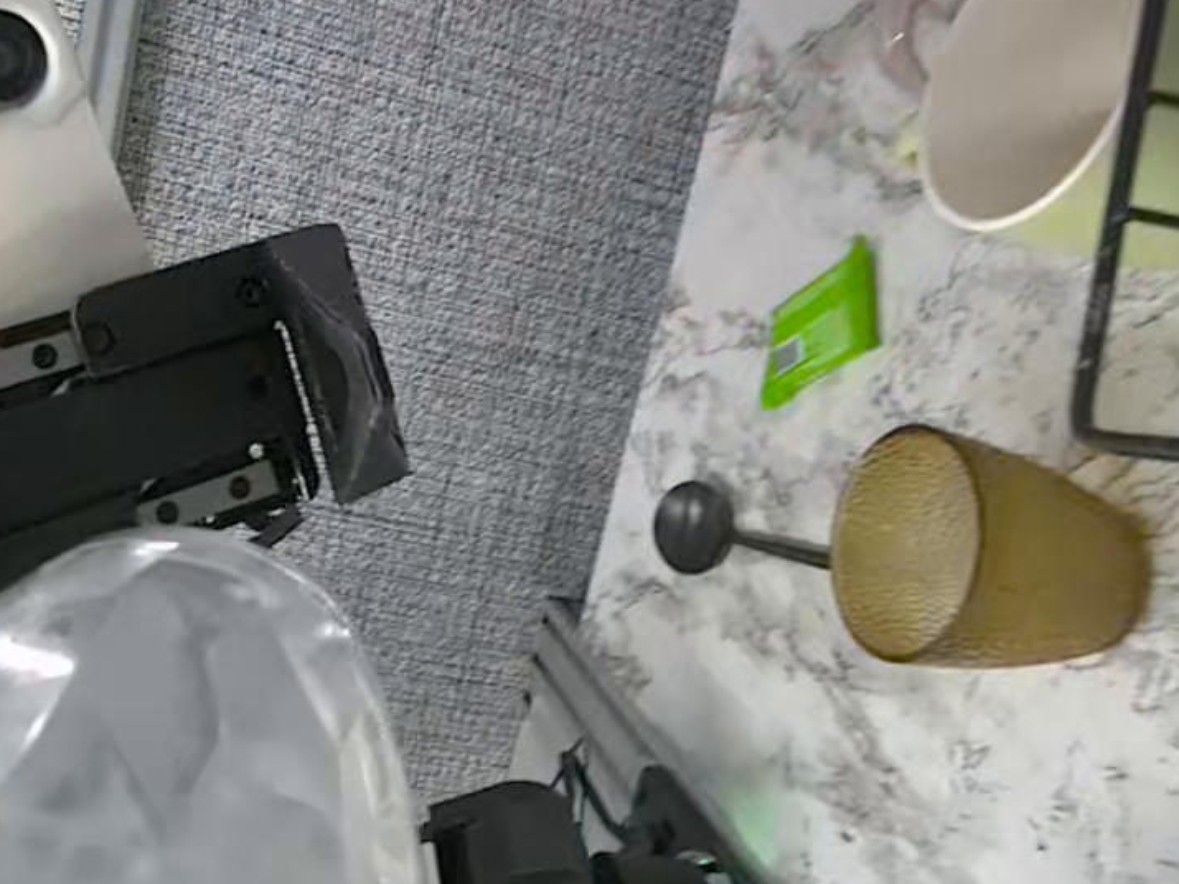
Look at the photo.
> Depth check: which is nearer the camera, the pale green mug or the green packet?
the pale green mug
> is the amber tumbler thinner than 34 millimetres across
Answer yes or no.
no
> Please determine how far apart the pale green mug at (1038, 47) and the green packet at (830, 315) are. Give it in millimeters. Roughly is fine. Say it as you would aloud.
two hundred four millimetres
